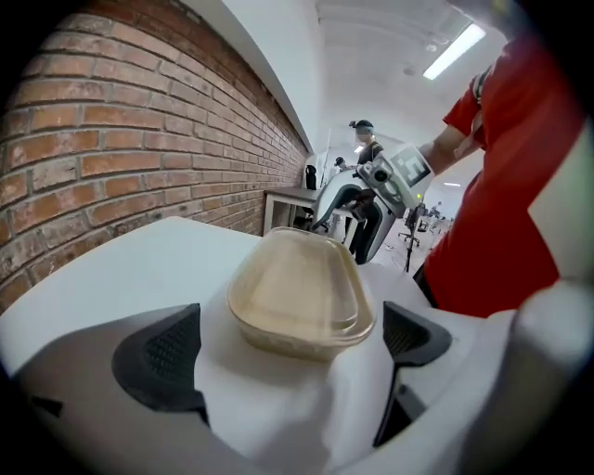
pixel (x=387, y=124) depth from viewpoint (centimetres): 216.1
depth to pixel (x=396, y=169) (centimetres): 16.5
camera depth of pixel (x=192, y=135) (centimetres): 37.7
